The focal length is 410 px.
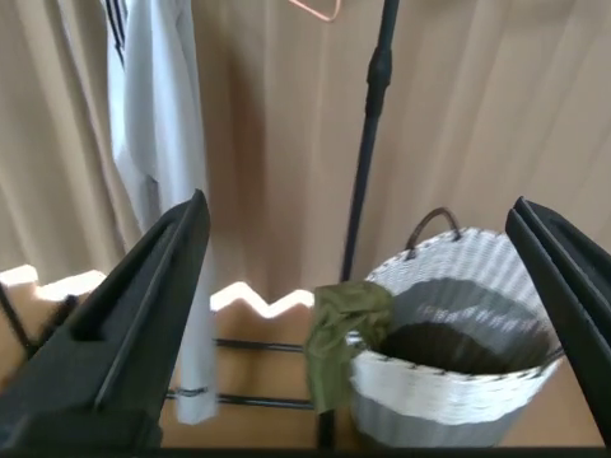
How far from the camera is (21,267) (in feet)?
3.901

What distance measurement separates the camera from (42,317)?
1.198 metres

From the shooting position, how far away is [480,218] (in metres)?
1.040

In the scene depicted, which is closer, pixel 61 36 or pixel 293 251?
pixel 61 36

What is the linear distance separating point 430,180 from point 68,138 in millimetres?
803

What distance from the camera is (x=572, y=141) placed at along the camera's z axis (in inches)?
35.41

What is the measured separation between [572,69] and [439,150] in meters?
0.305

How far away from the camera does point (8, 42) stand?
793 millimetres

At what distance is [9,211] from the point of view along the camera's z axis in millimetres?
1039

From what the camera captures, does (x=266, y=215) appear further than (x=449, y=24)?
Yes

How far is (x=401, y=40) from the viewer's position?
0.786 meters

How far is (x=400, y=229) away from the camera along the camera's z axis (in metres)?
1.063

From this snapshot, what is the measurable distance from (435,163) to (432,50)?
0.826ft

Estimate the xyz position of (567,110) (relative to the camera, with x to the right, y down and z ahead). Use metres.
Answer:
(0.566, -0.257, 0.856)

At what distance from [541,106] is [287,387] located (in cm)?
90.4

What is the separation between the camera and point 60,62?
0.797 metres

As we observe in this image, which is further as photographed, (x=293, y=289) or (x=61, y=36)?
(x=293, y=289)

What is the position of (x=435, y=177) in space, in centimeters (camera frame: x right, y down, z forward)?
(30.9, -12.1, 96.0)

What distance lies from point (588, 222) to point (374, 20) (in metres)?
0.751

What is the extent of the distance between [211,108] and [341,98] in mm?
278

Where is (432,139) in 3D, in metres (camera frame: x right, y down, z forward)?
(0.281, -0.198, 0.900)
